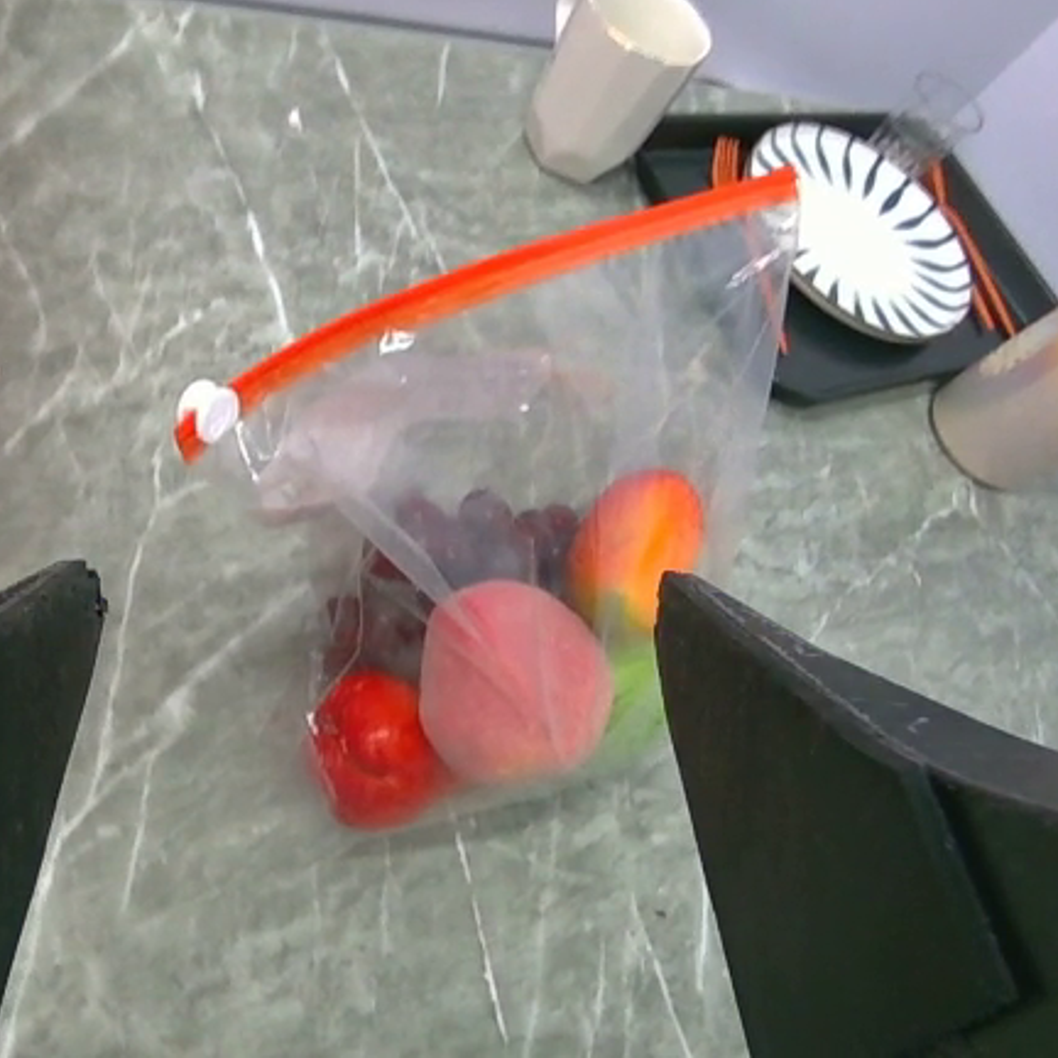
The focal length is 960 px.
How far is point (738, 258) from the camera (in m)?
0.370
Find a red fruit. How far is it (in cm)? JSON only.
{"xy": [366, 745], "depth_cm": 35.8}
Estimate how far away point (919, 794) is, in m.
0.071
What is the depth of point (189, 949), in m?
0.362
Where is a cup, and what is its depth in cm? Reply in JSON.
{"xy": [1056, 385], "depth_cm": 57.7}
